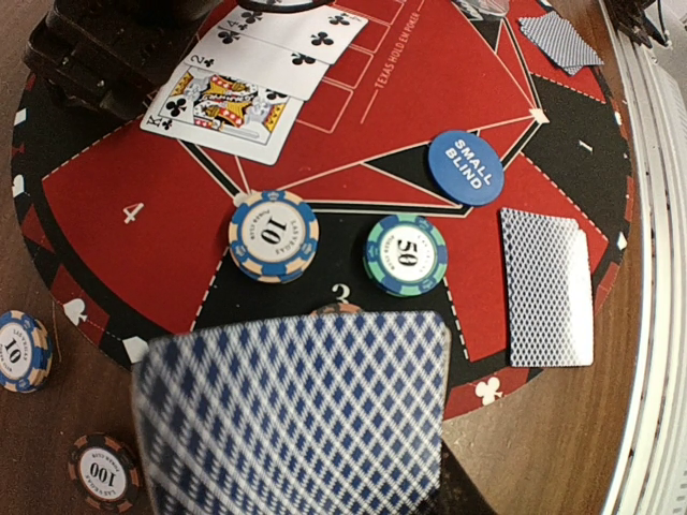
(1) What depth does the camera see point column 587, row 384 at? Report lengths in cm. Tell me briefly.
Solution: Point column 587, row 384 has a depth from the camera of 18.1 cm.
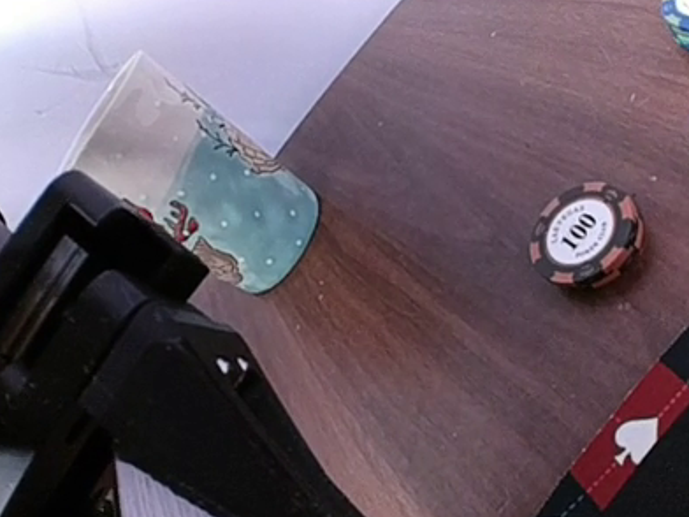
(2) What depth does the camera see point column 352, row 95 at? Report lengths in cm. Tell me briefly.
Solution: Point column 352, row 95 has a depth from the camera of 40.6 cm.
